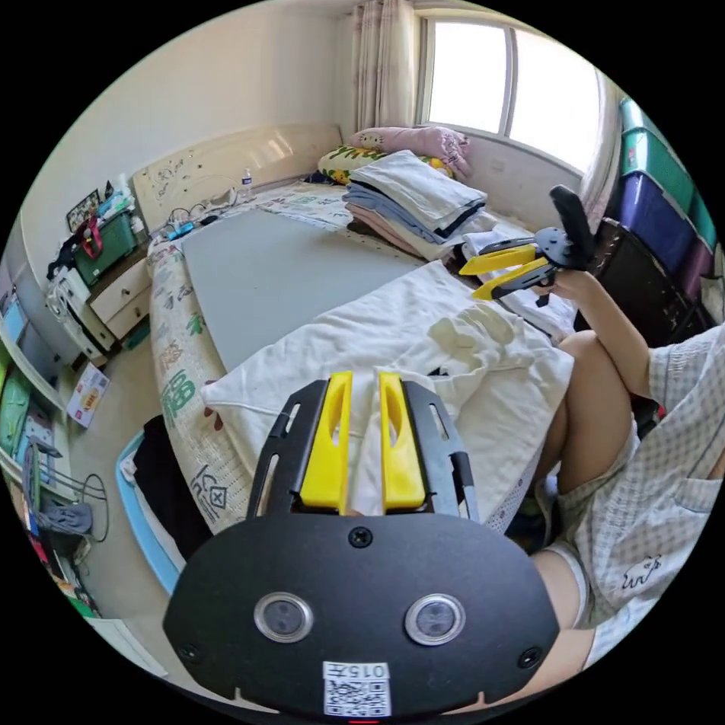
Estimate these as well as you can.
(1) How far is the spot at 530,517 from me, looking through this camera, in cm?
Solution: 48 cm
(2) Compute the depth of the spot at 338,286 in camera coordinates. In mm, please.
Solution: 543 mm
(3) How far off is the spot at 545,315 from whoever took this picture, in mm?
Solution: 488 mm
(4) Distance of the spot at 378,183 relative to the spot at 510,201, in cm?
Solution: 174 cm
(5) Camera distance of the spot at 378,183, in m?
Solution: 0.63 m
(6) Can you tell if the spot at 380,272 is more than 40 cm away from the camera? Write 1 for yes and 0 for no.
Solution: 1
